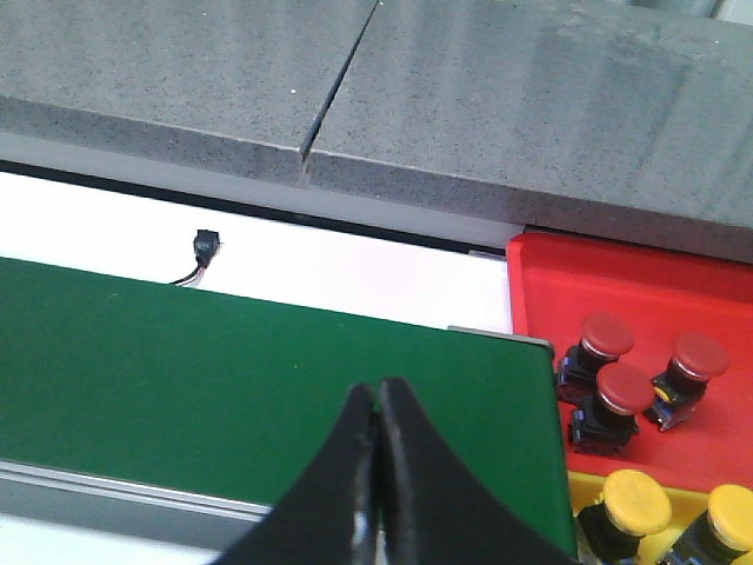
The width across the yellow button at pixel <639, 509> works out to 0.036 meters.
The yellow button at pixel <639, 509> lies at a distance from the small black connector at pixel <207, 240> of about 0.402 meters.
Between the red button at pixel <699, 353> and the red tray at pixel <566, 277>, the one closer to the camera is the red button.
